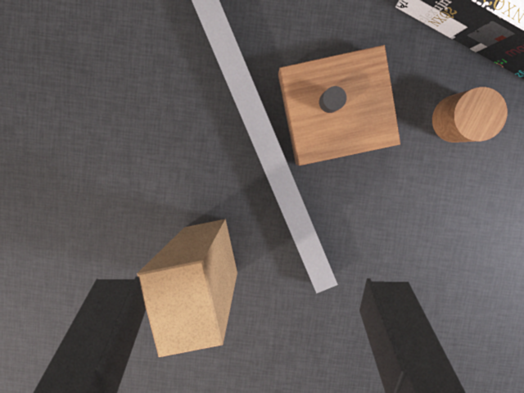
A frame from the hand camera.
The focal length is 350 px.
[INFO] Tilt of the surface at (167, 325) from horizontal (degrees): 0
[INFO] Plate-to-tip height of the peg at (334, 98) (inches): 0.5
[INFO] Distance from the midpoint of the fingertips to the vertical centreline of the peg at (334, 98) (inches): 3.5
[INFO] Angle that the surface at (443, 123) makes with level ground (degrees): 90
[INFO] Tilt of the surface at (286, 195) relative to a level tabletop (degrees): 0
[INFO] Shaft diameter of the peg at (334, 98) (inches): 0.5
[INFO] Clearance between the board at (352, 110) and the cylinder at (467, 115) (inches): 1.2
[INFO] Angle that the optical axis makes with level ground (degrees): 83
